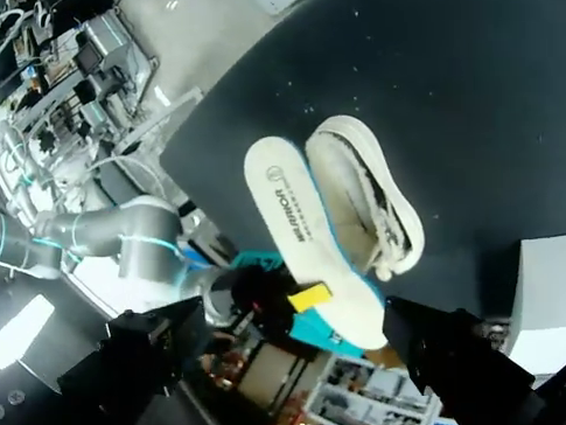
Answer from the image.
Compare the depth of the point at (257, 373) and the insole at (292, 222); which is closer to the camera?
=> In the depth comparison of the point at (257, 373) and the insole at (292, 222), the closer one is the insole at (292, 222).
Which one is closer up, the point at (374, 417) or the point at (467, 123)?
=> Of the two, the point at (374, 417) and the point at (467, 123), the one nearest the camera is the point at (467, 123).
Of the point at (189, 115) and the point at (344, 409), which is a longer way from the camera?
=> Given the point at (189, 115) and the point at (344, 409), the farther one from the lens is the point at (344, 409).
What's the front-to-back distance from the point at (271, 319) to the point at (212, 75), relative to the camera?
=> The front-to-back separation from the point at (271, 319) back to the point at (212, 75) is 95.8 centimeters.
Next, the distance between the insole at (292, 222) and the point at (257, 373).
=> The distance from the insole at (292, 222) to the point at (257, 373) is 383.6 centimeters.
